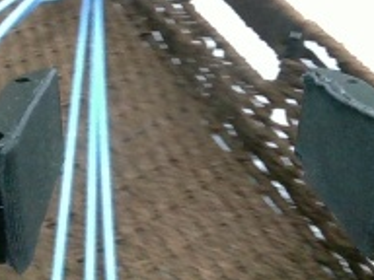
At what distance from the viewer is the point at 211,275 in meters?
0.243

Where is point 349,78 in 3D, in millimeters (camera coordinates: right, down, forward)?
(40, -15, 108)

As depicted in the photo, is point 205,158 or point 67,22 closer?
point 205,158

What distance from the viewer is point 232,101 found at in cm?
26.6

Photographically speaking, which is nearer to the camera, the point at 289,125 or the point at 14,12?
the point at 289,125

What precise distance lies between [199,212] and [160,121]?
7.1 cm

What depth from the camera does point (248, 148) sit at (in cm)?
28.0

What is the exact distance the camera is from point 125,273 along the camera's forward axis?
0.235 metres

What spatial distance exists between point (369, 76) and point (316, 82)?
0.094m

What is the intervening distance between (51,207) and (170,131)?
0.307ft

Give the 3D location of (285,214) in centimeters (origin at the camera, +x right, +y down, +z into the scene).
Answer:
(6.1, 4.7, 27.0)

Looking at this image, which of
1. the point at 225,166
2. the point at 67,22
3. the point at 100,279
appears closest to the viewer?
the point at 100,279

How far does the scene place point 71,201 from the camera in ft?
0.826

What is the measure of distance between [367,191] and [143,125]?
8.29 inches

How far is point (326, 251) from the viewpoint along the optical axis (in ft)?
0.842

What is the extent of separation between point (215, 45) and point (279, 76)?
53 mm

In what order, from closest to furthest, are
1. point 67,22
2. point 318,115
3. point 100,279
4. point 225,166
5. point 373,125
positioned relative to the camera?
point 373,125
point 318,115
point 100,279
point 225,166
point 67,22

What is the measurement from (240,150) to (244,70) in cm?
5.7

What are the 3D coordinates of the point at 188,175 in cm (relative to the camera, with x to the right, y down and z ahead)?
(0.0, 2.3, 27.4)

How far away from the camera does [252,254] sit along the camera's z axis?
25.3 cm

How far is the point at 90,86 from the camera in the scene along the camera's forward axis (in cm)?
29.6

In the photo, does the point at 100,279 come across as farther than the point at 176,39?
No

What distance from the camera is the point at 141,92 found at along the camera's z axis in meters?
0.304
